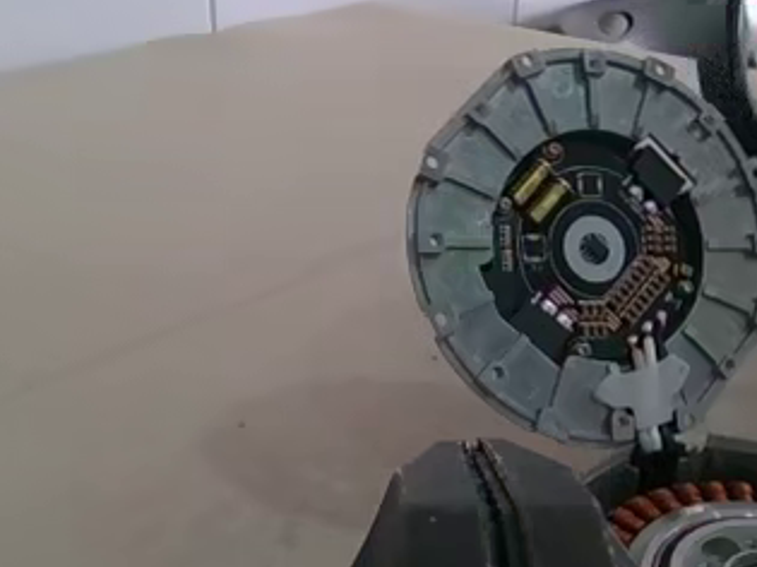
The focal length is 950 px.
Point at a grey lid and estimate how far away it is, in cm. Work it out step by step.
Location: (589, 239)
Endpoints: (458, 114), (725, 380)
Size in pixels = √((725 - 458)² + (380 - 114)²) = 377 px
True size ≈ 8.4 cm
Depth = focal length × true size / size in pixels = 950 × 8.4 / 377 = 21.2 cm
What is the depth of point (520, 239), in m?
0.21
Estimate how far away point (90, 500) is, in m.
0.23
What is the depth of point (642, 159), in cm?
21.3
